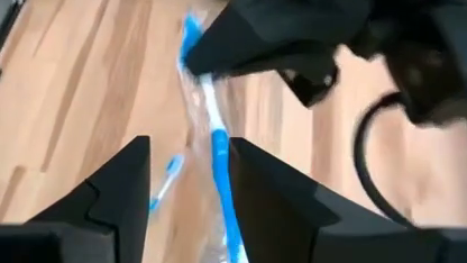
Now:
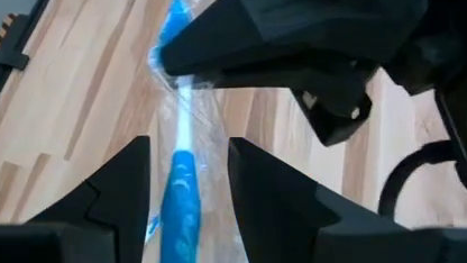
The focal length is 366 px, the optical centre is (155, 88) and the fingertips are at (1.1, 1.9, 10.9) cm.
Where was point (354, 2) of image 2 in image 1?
[321, 5]
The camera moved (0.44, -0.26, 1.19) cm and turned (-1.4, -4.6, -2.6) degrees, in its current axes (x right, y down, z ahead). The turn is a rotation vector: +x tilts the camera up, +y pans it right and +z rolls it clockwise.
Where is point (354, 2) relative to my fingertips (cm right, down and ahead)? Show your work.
Match in image 1: (321, 5)
Lens distortion: small
Without the rotation = (321, 5) rotated by (1.4, 4.6, 2.6) degrees = (363, 1)
Parallax in x = 363 - 354 = 9 px, too small to triangulate
Estimated depth ≈ 12.7 cm
Right of the camera = (x - centre x) × depth / focal length = (354 - 155) × 12.7 / 366 = 6.9 cm
Down from the camera = (y - centre y) × depth / focal length = (2 - 88) × 12.7 / 366 = -3.0 cm
From the fingertips = (right, down, depth) - fingertips = (6.9, -3.0, 12.7) - (1.1, 1.9, 10.9) = (5.8, -4.9, 1.8) cm
Would closing now pinch that exact spot? no
